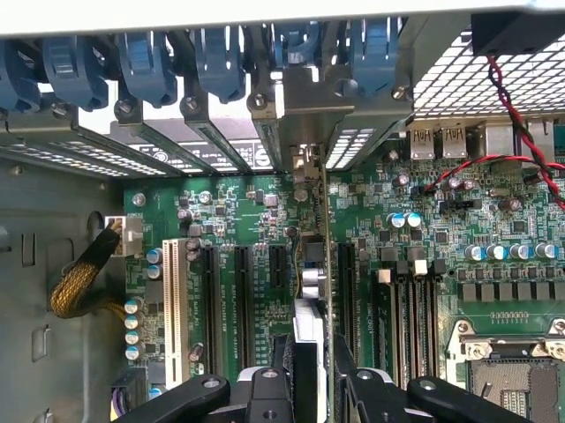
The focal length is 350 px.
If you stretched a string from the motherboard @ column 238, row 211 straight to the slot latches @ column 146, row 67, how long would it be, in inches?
5.1
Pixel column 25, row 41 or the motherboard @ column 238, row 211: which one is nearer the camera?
pixel column 25, row 41
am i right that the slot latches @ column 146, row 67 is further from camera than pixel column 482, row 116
no
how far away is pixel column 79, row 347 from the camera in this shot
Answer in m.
0.181
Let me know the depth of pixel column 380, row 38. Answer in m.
0.085
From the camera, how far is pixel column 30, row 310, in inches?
5.9
